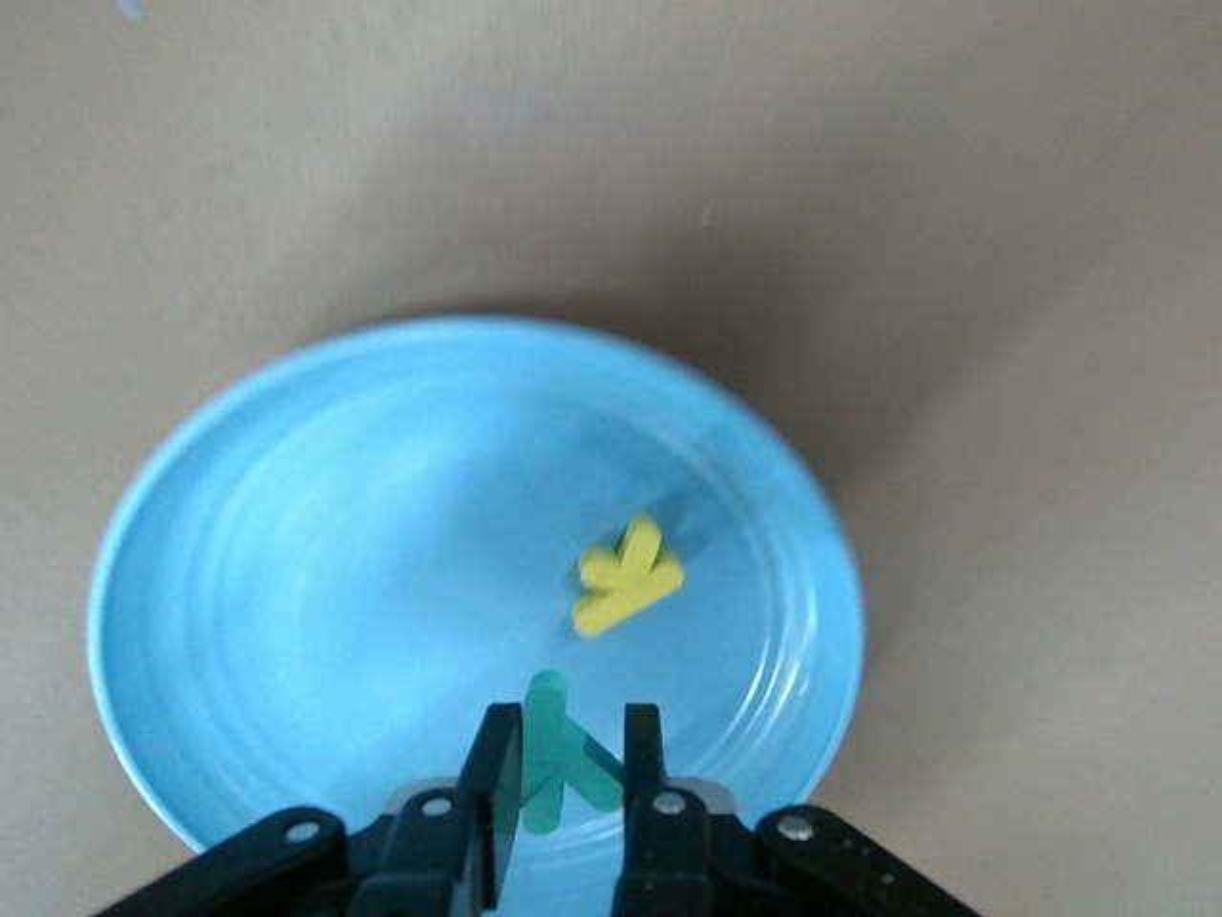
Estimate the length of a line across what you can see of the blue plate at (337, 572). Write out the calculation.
True size ≈ 18.3 cm
Edges: (93, 594), (850, 558)
Apparent size = √((850 − 93)² + (594 − 558)²) = 758 px
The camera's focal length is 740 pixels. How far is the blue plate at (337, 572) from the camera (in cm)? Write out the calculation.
Depth = focal length × true size ÷ apparent size = 740 × 18.3 ÷ 758 = 17.9 cm
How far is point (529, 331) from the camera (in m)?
0.158
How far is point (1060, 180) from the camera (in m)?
0.183
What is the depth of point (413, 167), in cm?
16.9
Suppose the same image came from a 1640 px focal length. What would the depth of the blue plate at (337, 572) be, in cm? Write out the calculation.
Depth = focal length × true size ÷ apparent size = 1640 × 18.3 ÷ 758 = 39.6 cm
